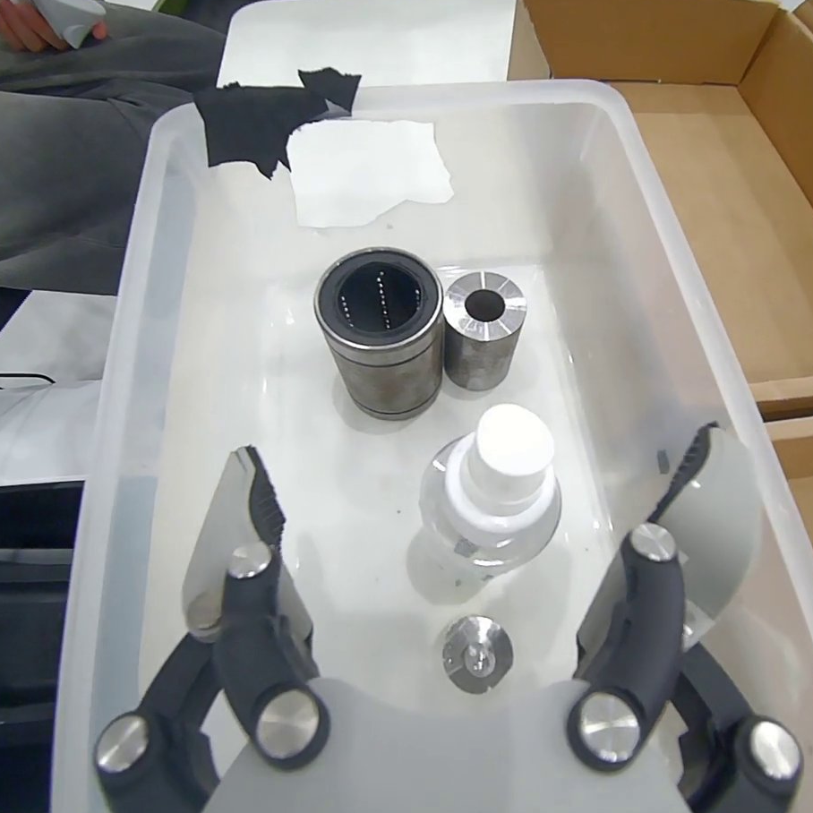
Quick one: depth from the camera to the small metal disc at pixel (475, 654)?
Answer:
Somewhere near 18.1 cm.
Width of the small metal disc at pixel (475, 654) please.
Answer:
Something like 3.1 cm.
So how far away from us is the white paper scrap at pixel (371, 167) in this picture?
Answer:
Roughly 19.8 cm from the viewpoint.
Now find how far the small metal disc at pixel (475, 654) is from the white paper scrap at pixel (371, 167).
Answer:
roughly 22.5 cm
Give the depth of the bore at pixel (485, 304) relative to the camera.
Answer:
19.9 cm.
